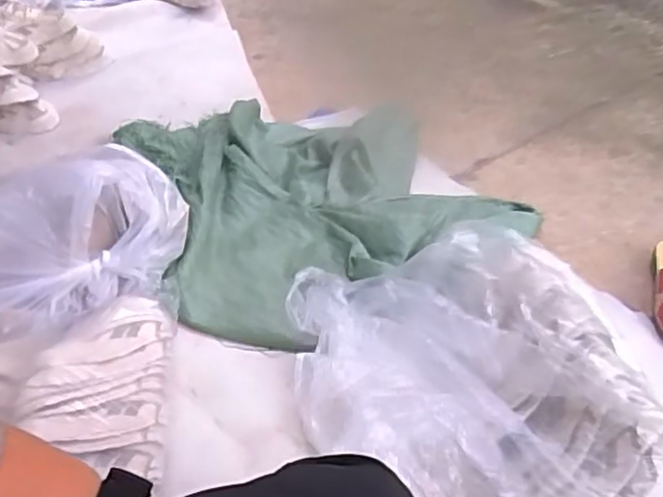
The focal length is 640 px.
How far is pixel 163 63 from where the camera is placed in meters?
1.57

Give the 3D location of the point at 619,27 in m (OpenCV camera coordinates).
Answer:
(0.806, -0.618, 1.779)

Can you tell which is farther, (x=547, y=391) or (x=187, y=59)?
(x=187, y=59)

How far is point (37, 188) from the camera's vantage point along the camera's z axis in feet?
2.63

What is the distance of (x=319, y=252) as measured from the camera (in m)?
1.08

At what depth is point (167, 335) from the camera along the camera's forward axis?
85.8cm

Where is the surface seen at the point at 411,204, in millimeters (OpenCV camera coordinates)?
(142, -79, 1140)

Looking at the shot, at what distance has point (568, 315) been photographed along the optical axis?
80.5cm

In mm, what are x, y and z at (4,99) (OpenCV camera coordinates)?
(-704, -321, 1338)

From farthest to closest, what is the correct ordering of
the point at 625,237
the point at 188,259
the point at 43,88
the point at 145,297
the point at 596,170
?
the point at 43,88 → the point at 596,170 → the point at 625,237 → the point at 188,259 → the point at 145,297

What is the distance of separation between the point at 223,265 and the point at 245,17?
100.4 centimetres

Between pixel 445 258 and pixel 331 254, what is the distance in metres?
0.24

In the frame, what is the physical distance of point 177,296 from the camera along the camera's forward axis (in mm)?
916

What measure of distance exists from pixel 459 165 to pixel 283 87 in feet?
1.59

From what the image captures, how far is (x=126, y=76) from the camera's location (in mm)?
1547

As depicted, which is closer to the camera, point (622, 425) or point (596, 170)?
point (622, 425)

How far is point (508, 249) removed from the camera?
2.952 feet

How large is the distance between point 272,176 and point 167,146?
8.24 inches

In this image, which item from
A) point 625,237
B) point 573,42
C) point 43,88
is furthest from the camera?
point 573,42

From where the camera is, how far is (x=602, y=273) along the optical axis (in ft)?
3.53

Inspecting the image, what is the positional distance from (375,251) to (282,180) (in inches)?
11.39

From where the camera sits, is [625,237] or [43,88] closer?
[625,237]

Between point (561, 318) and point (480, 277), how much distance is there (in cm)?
10.8
